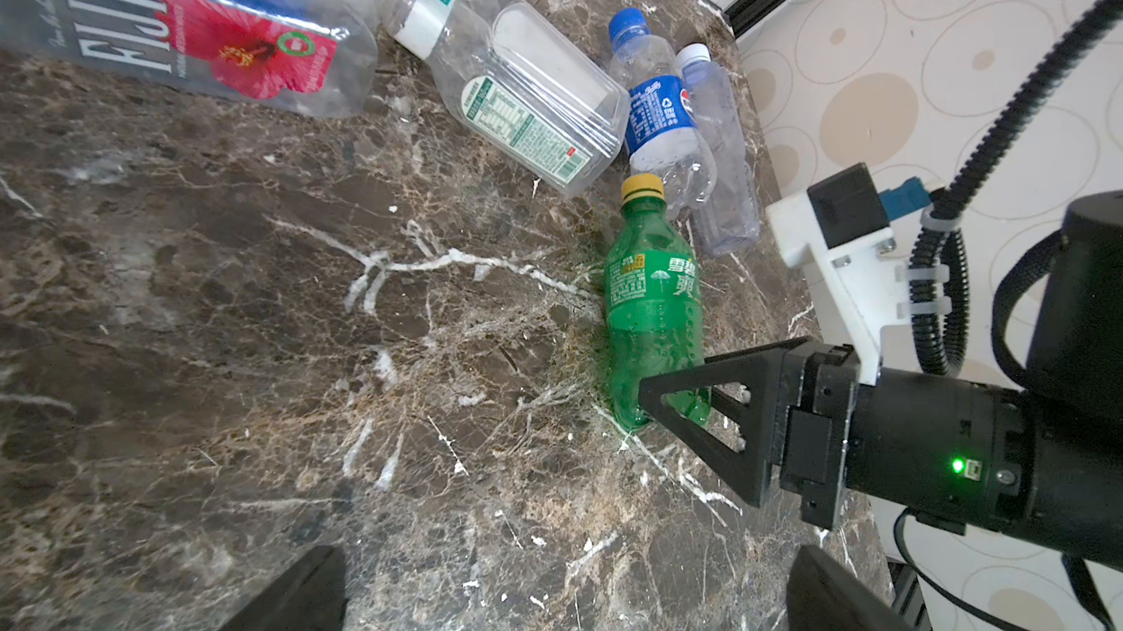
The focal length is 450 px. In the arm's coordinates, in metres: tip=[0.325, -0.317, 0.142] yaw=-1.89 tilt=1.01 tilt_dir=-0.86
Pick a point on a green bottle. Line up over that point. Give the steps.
Green bottle: at (651, 268)
Where the gripper would land: (364, 537)
Error right in the picture ~ 0.134 m
Error up in the picture ~ 0.138 m
Picture right, in the arm's axes = (cos(yaw), sin(yaw)) = (cos(-1.89), sin(-1.89)) = (-0.314, -0.949)
Picture up, in the arm's axes = (-sin(yaw), cos(yaw)) = (0.949, -0.314)
Move = error right * picture right + error up * picture up = 0.134 * (-0.314, -0.949) + 0.138 * (0.949, -0.314) = (0.089, -0.170) m
Target = tip + move = (0.325, -0.317) + (0.089, -0.170) = (0.414, -0.487) m
Length of the move = sqrt(0.089**2 + (-0.170)**2) = 0.192 m
Lined up already (within 0.02 m)? 0.192 >= 0.02, so no
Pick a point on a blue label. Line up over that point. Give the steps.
Blue label: at (660, 99)
Where the gripper would land: (364, 537)
Error right in the picture ~ 0.152 m
Error up in the picture ~ 0.272 m
Picture right, in the arm's axes = (cos(yaw), sin(yaw)) = (cos(-1.89), sin(-1.89)) = (-0.314, -0.949)
Picture up, in the arm's axes = (-sin(yaw), cos(yaw)) = (0.949, -0.314)
Move = error right * picture right + error up * picture up = 0.152 * (-0.314, -0.949) + 0.272 * (0.949, -0.314) = (0.210, -0.230) m
Target = tip + move = (0.325, -0.317) + (0.210, -0.230) = (0.535, -0.547) m
Length of the move = sqrt(0.210**2 + (-0.230)**2) = 0.311 m
Lined up already (within 0.02 m)? 0.311 >= 0.02, so no
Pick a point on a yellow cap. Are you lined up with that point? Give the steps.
Yellow cap: at (643, 185)
Where the gripper would land: (364, 537)
Error right in the picture ~ 0.137 m
Error up in the picture ~ 0.199 m
Picture right, in the arm's axes = (cos(yaw), sin(yaw)) = (cos(-1.89), sin(-1.89)) = (-0.314, -0.949)
Picture up, in the arm's axes = (-sin(yaw), cos(yaw)) = (0.949, -0.314)
Move = error right * picture right + error up * picture up = 0.137 * (-0.314, -0.949) + 0.199 * (0.949, -0.314) = (0.146, -0.192) m
Target = tip + move = (0.325, -0.317) + (0.146, -0.192) = (0.471, -0.509) m
Length of the move = sqrt(0.146**2 + (-0.192)**2) = 0.241 m
Lined up (within 0.02 m)? 0.241 >= 0.02, so no
